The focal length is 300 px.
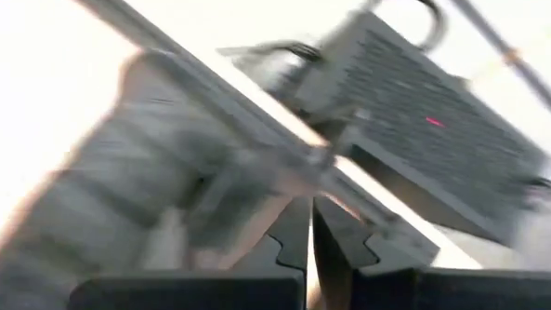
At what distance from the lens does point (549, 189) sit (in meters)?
0.689

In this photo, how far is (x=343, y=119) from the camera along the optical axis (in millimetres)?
241

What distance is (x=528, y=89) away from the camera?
4.181 ft

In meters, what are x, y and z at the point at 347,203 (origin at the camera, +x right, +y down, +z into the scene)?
(0.062, 0.041, 0.258)

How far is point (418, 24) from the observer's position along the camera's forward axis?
1.035 meters

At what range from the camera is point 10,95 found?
8.10 inches

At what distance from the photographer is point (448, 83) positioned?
65.1 centimetres

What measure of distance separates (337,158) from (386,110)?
414 millimetres

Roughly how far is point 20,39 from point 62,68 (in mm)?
30

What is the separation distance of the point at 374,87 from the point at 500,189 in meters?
0.387

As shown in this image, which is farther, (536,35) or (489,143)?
(536,35)

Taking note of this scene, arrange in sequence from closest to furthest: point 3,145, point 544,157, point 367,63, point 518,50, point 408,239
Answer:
1. point 3,145
2. point 408,239
3. point 367,63
4. point 544,157
5. point 518,50

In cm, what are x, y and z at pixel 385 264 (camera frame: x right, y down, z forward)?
(2.2, 2.2, 6.0)

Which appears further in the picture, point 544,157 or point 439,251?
point 544,157

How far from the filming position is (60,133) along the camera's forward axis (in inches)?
8.42

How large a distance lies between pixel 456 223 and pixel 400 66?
391mm

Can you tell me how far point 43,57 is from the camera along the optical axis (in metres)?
0.210

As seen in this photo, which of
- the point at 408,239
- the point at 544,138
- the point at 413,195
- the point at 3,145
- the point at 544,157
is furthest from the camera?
the point at 544,138

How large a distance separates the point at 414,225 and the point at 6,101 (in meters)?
0.330

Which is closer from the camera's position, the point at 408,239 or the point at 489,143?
the point at 408,239

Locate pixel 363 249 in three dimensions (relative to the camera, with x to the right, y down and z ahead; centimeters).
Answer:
(2.0, 2.1, 6.6)

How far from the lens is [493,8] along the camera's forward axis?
1323mm

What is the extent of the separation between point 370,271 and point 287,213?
3.5 centimetres
